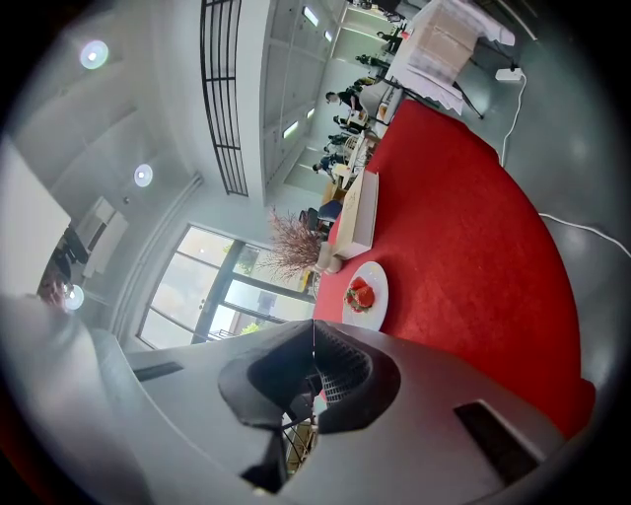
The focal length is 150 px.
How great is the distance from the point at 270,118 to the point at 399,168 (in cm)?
366.2

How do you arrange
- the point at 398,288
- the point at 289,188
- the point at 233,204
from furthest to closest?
the point at 289,188
the point at 233,204
the point at 398,288

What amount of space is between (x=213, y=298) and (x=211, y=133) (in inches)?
148.74

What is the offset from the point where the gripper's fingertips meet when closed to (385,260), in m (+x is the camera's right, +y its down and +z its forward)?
(0.122, -0.034, 0.128)

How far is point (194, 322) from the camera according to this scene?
8.872ft

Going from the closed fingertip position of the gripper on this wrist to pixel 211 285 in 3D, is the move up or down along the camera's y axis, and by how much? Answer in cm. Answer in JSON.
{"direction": "down", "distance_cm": 81.6}

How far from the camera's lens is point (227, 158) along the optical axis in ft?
9.951

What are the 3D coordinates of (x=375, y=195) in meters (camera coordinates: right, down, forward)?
(0.139, -0.126, 0.324)

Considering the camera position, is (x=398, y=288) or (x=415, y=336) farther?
(x=398, y=288)

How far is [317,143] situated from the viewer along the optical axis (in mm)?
5093

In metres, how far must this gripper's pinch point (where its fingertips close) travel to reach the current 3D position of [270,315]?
3.670

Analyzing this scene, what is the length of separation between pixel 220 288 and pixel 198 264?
0.866 metres

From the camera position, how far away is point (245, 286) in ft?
11.059

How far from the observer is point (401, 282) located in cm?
17.9

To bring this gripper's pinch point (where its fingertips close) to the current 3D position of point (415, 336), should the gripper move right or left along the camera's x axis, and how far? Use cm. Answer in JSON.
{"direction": "right", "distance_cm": 11.2}

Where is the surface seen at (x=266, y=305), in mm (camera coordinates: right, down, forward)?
(-1172, 1331, 3342)

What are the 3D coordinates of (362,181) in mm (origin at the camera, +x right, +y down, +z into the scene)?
(111, -162, 331)

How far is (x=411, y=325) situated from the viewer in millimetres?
138

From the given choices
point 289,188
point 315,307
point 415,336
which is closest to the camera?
point 415,336

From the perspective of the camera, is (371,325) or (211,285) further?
(211,285)

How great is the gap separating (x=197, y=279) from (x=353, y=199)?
162.42 inches

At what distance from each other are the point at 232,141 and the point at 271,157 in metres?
1.204

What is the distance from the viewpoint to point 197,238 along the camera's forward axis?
343.7 cm

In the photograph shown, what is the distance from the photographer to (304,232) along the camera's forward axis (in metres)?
0.432

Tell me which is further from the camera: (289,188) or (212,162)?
(289,188)

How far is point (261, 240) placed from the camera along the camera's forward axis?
3.750 meters

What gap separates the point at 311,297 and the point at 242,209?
3095mm
